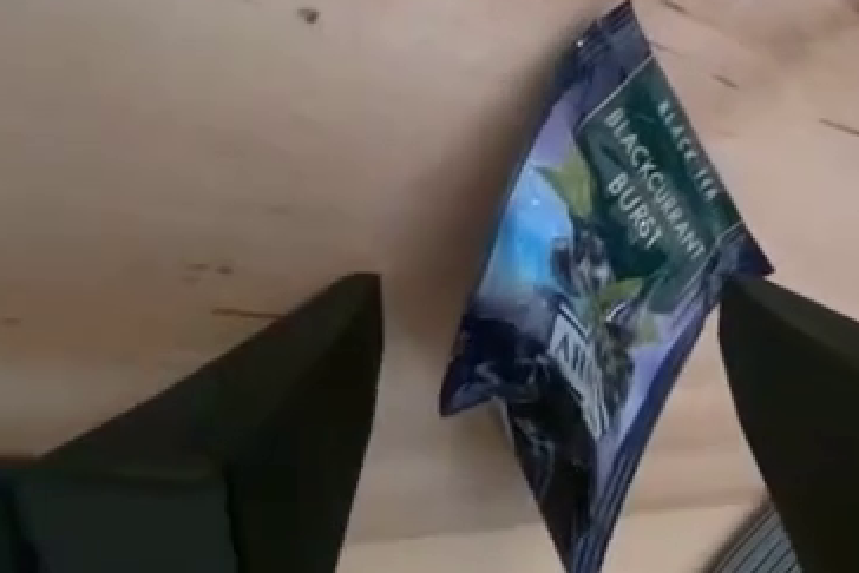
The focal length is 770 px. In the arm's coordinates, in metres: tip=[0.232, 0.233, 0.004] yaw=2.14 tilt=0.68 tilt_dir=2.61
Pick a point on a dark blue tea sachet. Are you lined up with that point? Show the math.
Dark blue tea sachet: pixel (610, 291)
Where the gripper would land if it went straight down: (555, 312)
Offset right in the picture ≈ 0.008 m
Offset up in the picture ≈ 0.002 m
Picture right, in the arm's axes = (cos(yaw), sin(yaw)) = (cos(2.14), sin(2.14)) = (-0.539, 0.842)
Picture up, in the arm's axes = (-sin(yaw), cos(yaw)) = (-0.842, -0.539)
Move = offset right · picture right + offset up · picture up = 0.008 · (-0.539, 0.842) + 0.002 · (-0.842, -0.539) = (-0.006, 0.006) m
Target = tip + move = (0.232, 0.233) + (-0.006, 0.006) = (0.226, 0.239) m
Distance to move = √((-0.006)² + 0.006²) = 0.008 m
Lined up (within 0.02 m)? 0.008 < 0.02, so yes
